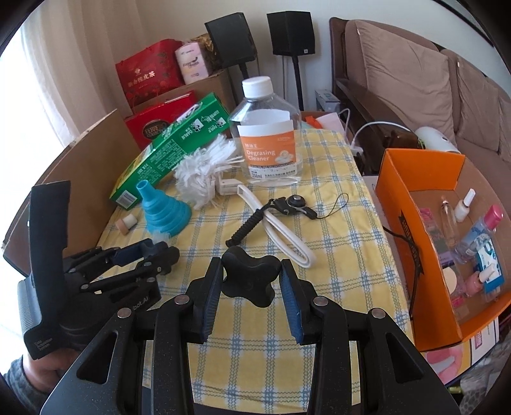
Q1. please estimate depth for the orange box
(Unit: centimeters)
A1. Approximately 27.2 centimeters.

Q2. Between the orange label and the cloth at x=251, y=366, which is nearer the lens?
A2. The cloth.

Q3. How long is the orange label (centimeters)?
A3. Approximately 5.8 centimeters.

Q4. Estimate the camera's range to the degreasing cleaner bottle at x=265, y=123. (Unit: centimeters)
A4. Approximately 18.4 centimeters.

